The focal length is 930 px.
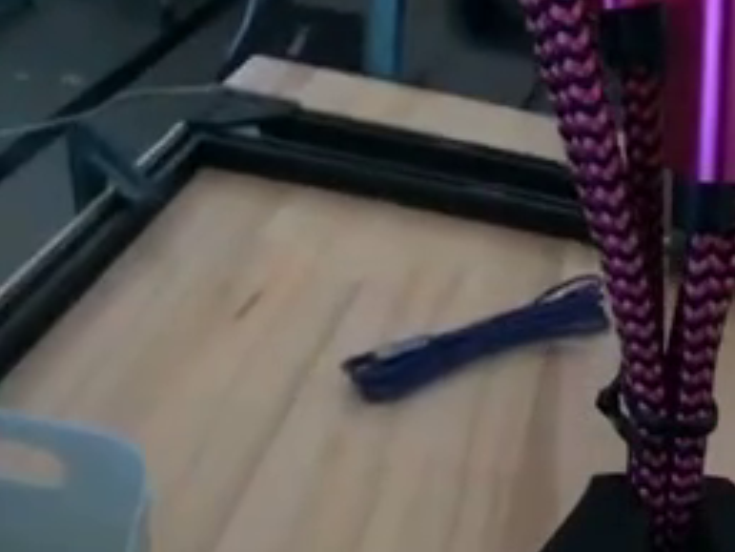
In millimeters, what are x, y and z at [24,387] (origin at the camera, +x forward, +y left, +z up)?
(490, 160, -55)

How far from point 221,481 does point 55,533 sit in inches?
3.34

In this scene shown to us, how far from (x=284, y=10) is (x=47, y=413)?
3292 mm

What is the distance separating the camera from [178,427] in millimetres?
469

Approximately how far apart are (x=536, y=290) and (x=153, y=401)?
0.234m

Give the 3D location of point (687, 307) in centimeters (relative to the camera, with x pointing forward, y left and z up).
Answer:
(8.5, -3.1, -0.3)

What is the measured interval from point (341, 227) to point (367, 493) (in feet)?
0.770

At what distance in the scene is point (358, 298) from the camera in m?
0.565

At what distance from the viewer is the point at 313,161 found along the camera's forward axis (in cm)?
67.1

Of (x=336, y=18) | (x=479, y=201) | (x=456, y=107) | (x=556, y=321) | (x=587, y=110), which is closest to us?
(x=587, y=110)

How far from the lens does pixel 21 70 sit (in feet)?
10.214

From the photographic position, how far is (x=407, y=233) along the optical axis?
0.626m

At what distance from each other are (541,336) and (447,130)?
0.833 ft

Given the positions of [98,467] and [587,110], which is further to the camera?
[98,467]

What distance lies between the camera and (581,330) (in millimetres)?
544

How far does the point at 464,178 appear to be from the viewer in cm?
67.0

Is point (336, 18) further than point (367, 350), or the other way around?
point (336, 18)

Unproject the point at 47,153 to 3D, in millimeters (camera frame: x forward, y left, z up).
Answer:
(2654, 788, 302)

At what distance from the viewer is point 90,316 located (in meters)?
0.538

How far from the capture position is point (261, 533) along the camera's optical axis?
1.360 ft

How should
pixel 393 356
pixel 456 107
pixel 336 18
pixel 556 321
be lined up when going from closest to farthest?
pixel 393 356 → pixel 556 321 → pixel 456 107 → pixel 336 18

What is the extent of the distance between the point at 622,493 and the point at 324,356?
426mm

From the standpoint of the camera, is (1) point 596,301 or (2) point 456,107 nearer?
(1) point 596,301
